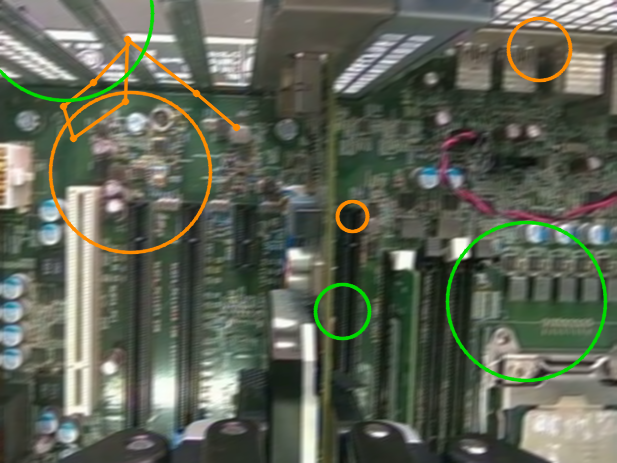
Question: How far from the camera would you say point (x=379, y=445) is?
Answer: 101 mm.

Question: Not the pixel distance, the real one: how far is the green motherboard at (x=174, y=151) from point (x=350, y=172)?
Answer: 70 mm.

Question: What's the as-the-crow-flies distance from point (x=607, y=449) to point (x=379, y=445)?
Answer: 185 mm.

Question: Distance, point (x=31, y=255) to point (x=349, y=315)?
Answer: 126 mm.

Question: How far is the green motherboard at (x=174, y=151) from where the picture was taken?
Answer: 212 mm.

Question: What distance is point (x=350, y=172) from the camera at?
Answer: 222 mm.

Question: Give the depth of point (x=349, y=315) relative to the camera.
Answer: 223 mm.

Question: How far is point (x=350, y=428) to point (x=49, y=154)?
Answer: 158 mm.

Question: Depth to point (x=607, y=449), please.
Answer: 239 mm.

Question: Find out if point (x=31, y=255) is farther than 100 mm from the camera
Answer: Yep.

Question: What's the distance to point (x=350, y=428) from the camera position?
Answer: 112 mm.

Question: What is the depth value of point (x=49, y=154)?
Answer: 205 mm.

